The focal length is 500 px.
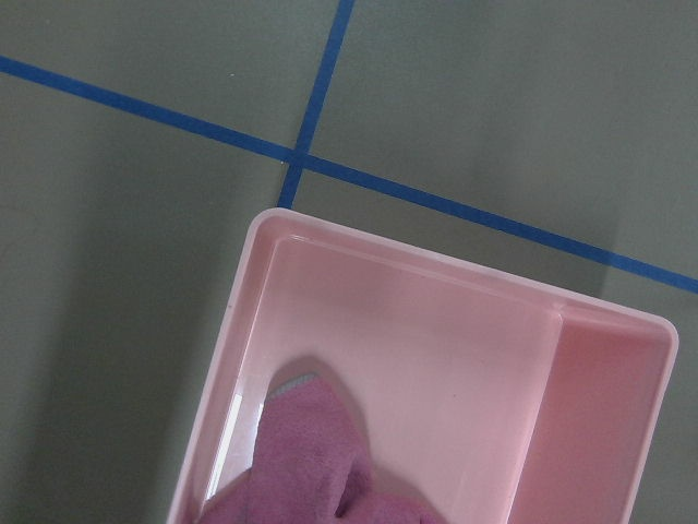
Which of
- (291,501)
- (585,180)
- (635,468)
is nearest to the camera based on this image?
(635,468)

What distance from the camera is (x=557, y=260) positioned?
0.376m

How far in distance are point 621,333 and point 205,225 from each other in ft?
0.926

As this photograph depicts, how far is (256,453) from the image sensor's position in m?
0.330

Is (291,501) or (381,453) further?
(381,453)

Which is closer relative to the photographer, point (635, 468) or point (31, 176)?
point (635, 468)

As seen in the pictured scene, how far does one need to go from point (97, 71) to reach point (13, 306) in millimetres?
168

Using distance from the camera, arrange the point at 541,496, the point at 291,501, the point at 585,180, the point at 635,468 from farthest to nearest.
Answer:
the point at 585,180 → the point at 541,496 → the point at 291,501 → the point at 635,468

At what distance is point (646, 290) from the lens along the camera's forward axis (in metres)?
0.384

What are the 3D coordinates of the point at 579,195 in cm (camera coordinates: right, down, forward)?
(17.1, -4.8, 37.6)

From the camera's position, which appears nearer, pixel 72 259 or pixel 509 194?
pixel 72 259

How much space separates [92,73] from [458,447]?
367 mm

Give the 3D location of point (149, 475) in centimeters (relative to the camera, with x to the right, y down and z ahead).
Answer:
(-14.0, 15.0, 35.2)

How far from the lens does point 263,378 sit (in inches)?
14.05

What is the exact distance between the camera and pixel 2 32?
33.2cm

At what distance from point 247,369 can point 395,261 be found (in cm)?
12.9

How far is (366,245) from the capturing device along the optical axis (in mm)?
282

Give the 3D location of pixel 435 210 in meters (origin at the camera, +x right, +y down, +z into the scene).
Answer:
(0.062, -0.036, 0.365)

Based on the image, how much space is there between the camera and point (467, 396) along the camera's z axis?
14.60 inches

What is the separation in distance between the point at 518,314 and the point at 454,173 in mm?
115

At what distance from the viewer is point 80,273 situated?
1.125 ft

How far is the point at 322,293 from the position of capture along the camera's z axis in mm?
358

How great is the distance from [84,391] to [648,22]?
0.488 m
